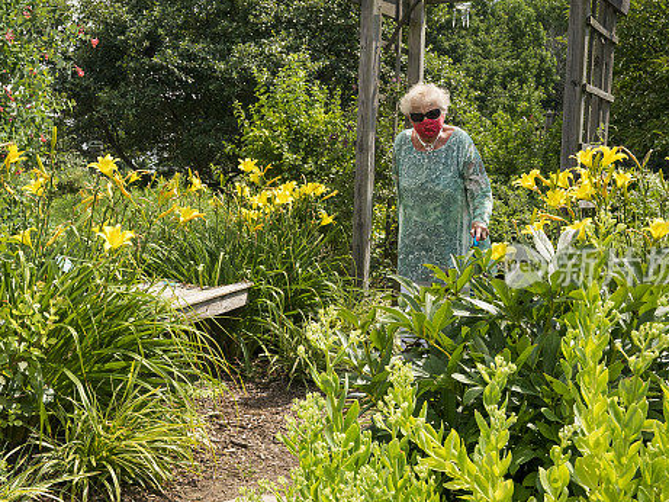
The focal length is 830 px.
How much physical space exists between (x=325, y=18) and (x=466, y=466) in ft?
52.9

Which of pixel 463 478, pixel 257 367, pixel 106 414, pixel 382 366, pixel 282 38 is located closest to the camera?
pixel 463 478

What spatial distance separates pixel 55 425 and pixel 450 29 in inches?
784

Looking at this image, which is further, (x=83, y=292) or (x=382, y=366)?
(x=83, y=292)

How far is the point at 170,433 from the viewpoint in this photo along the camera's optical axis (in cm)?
347

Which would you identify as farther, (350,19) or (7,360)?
(350,19)

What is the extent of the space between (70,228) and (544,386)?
2577mm

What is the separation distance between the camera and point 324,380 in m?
1.71

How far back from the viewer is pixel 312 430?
161 centimetres

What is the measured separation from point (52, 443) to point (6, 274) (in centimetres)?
69

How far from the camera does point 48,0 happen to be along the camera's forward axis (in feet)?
14.5

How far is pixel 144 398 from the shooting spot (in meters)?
3.31

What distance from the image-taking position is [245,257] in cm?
526

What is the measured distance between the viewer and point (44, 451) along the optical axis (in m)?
3.07

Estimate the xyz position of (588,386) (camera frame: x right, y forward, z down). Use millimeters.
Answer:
(408, 1387, 221)

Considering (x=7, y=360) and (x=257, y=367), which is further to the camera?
(x=257, y=367)

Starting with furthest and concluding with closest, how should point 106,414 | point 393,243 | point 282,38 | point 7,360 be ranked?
point 282,38 → point 393,243 → point 106,414 → point 7,360

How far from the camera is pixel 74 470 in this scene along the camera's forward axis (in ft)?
9.60

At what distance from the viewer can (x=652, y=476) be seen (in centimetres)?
130

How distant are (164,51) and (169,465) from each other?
46.4ft

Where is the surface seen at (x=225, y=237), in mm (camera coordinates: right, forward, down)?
(-716, 5382, -91)

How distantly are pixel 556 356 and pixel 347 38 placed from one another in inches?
608

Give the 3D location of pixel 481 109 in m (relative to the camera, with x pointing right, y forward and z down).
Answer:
(4.41, 25.82, -4.30)
